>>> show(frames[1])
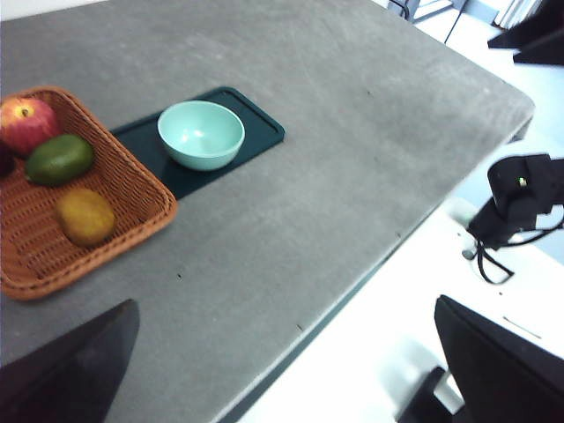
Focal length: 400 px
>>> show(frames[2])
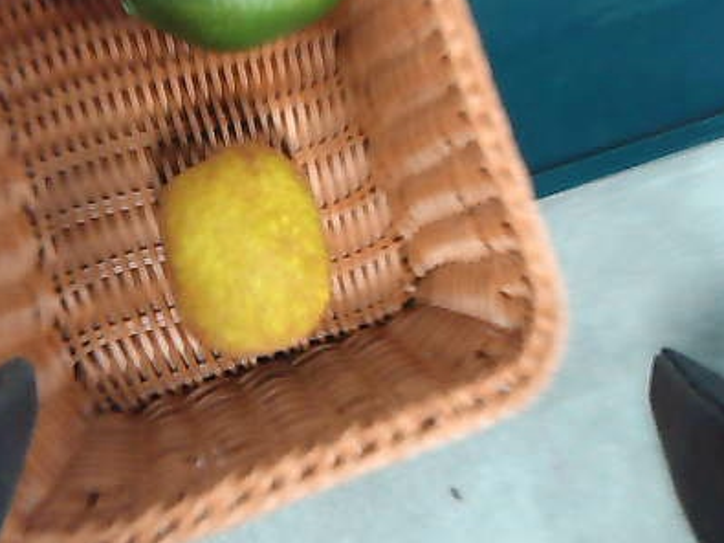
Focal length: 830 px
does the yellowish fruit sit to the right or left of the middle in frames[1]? Left.
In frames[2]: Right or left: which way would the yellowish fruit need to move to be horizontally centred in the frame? Right.
